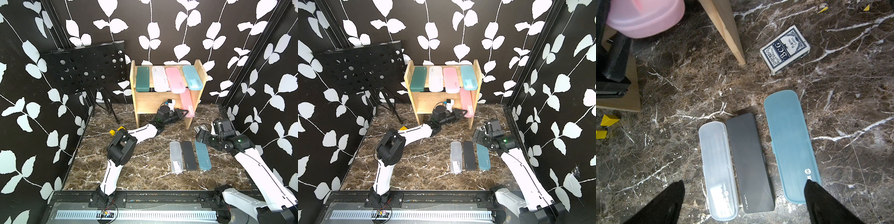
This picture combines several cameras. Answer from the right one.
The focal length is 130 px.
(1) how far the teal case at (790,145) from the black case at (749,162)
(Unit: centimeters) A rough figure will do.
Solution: It's about 9 cm.
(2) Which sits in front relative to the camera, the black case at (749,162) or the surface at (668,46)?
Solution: Closer: the black case at (749,162)
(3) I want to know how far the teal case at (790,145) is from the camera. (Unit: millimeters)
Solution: Its depth is about 265 mm.
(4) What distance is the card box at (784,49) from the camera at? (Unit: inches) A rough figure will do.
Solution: It's about 11 in away.
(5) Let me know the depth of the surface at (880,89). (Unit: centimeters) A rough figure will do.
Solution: I'd estimate 25 cm.
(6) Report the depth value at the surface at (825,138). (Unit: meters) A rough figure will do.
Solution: About 0.26 m.
